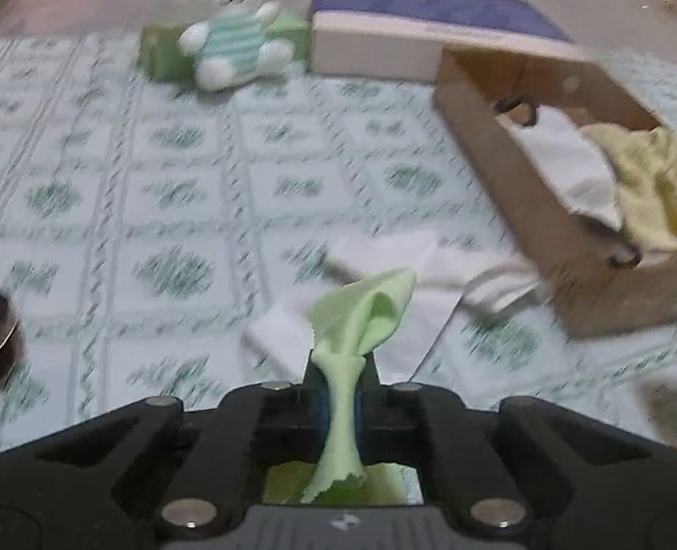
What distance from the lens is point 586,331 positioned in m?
0.33

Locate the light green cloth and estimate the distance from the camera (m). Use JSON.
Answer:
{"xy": [360, 316], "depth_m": 0.151}

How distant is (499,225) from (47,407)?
1.135 feet

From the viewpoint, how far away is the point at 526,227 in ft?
1.25

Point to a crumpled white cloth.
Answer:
(416, 281)

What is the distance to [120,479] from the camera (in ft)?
0.22

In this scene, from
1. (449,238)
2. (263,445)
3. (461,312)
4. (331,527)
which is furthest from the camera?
(449,238)

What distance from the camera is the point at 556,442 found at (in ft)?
0.26

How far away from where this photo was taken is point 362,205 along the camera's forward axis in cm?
40.8

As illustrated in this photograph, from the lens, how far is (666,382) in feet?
1.01

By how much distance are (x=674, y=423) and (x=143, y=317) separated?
1.127 ft

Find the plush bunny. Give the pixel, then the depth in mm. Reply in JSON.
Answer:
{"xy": [225, 12], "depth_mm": 474}

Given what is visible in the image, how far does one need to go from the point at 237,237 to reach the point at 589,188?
0.942 ft

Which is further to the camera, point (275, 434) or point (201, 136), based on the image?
point (201, 136)

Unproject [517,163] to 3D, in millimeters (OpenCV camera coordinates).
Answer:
(138, -84, 384)

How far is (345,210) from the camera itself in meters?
0.40

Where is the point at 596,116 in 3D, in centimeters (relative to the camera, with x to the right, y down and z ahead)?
(31.4, -18.9, 56.7)

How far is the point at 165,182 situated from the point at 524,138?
0.31 meters

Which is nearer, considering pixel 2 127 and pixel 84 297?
pixel 84 297

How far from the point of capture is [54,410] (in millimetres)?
252
